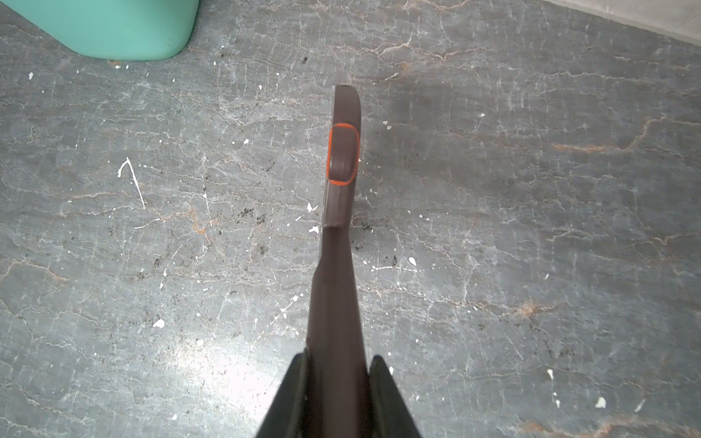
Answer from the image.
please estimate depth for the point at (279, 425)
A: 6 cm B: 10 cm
A: 6 cm
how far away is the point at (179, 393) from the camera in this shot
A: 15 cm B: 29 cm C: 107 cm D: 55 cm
B: 29 cm
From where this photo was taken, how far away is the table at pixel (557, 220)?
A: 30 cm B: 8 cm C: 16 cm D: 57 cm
A: 30 cm
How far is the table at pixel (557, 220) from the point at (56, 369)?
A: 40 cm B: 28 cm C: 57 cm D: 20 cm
C: 57 cm
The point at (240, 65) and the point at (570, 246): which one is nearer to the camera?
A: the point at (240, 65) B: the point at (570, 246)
B: the point at (570, 246)
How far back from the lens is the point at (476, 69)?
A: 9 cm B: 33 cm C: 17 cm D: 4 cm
B: 33 cm
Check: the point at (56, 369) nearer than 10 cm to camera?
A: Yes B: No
B: No
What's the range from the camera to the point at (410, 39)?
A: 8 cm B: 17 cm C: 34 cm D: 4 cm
C: 34 cm
